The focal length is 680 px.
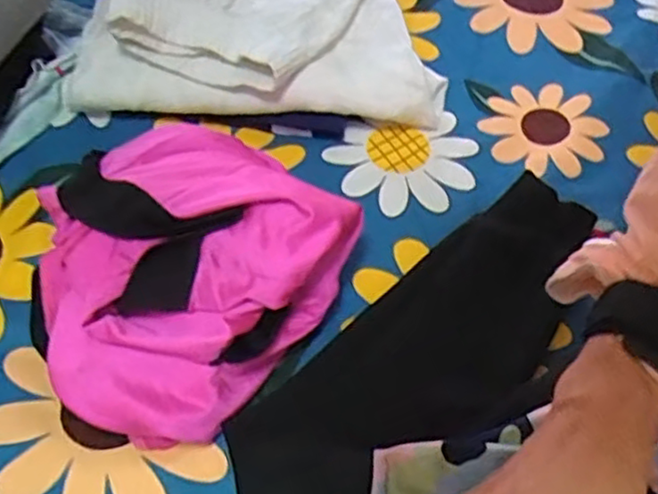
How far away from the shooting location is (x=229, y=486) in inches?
17.32

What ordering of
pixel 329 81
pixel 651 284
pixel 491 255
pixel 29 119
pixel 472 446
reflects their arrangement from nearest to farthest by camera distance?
pixel 651 284 → pixel 472 446 → pixel 491 255 → pixel 329 81 → pixel 29 119

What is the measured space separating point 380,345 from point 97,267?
0.194 metres

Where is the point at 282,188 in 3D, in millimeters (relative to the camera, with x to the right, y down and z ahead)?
(-31, -39, 452)

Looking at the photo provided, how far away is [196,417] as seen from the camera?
16.73 inches

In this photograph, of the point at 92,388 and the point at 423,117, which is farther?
the point at 423,117

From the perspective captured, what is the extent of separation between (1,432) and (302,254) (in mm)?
233

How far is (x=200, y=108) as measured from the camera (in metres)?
0.588

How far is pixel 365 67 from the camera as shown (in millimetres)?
568

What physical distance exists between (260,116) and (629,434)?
40.3 centimetres

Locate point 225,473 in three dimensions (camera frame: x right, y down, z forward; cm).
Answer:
(-6.5, 14.2, 44.5)

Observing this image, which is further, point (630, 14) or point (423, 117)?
point (630, 14)

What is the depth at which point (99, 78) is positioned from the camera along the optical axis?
599 millimetres

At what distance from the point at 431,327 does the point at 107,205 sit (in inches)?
9.40

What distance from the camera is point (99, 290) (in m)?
0.441

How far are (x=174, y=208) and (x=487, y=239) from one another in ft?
0.735

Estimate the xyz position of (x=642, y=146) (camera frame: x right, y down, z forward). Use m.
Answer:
(0.265, -0.085, 0.557)

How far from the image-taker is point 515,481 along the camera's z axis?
31.5 centimetres

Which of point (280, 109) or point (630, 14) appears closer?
point (280, 109)

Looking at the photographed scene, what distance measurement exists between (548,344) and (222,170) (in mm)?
260

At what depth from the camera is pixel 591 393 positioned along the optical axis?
310mm

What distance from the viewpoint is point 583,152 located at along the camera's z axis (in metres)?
0.565

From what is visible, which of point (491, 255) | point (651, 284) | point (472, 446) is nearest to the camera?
point (651, 284)
